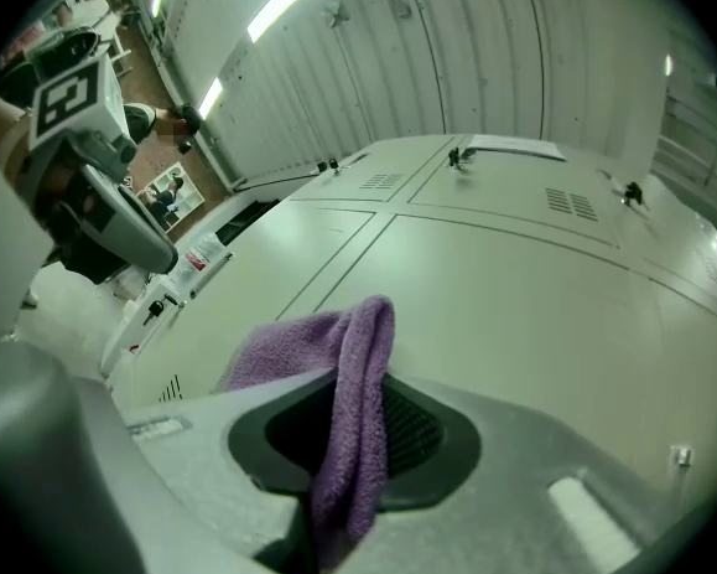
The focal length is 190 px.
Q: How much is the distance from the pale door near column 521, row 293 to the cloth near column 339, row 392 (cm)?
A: 14.2 cm
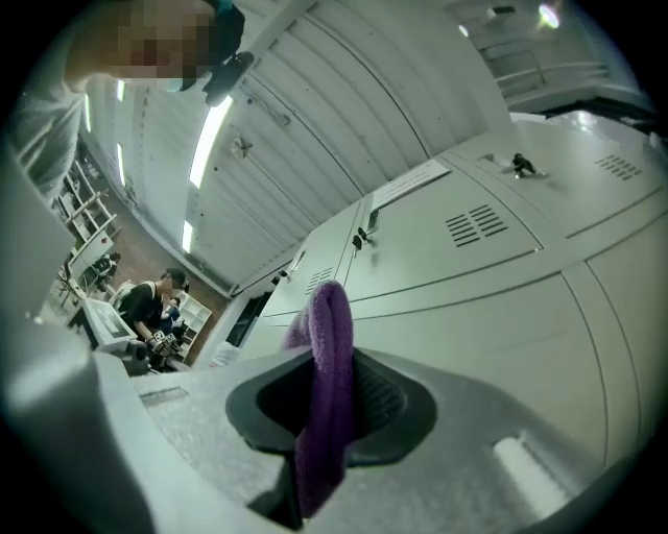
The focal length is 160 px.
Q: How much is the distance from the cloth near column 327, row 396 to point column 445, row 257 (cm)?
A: 18.5 cm
